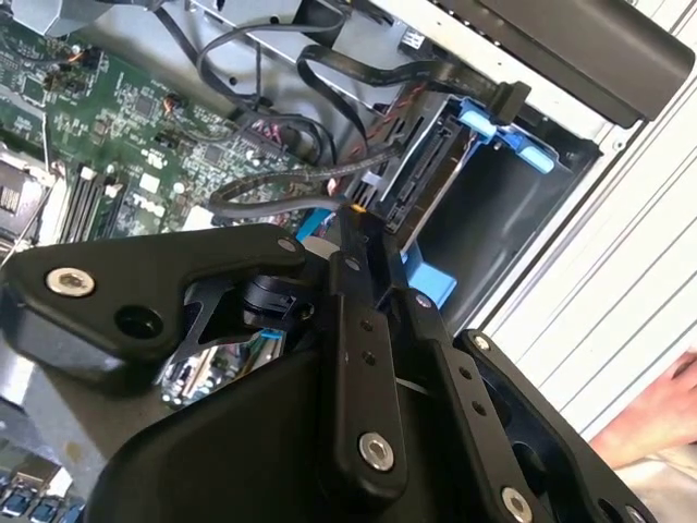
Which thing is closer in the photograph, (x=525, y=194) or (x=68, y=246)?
(x=68, y=246)

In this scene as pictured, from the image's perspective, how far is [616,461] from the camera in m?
0.576

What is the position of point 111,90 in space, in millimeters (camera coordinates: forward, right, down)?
(317, -174, -125)

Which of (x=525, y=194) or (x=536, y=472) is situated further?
(x=525, y=194)

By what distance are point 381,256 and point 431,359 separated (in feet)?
0.175

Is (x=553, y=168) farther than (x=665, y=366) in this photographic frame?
No

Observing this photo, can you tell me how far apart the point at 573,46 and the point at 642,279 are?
0.292m

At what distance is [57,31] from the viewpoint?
0.236 metres

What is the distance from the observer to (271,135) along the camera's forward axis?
1.051 ft

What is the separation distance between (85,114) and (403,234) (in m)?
0.269

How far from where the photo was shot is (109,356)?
0.208ft

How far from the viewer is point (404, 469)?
0.216 ft

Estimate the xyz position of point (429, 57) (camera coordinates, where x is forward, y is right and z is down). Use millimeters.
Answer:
(190, 37, -89)

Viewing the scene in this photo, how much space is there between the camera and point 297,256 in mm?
112

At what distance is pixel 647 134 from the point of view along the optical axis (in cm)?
32.8

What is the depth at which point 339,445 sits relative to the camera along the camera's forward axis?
0.064m

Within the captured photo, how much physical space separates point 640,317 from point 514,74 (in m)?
0.327

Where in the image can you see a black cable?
[281,205]
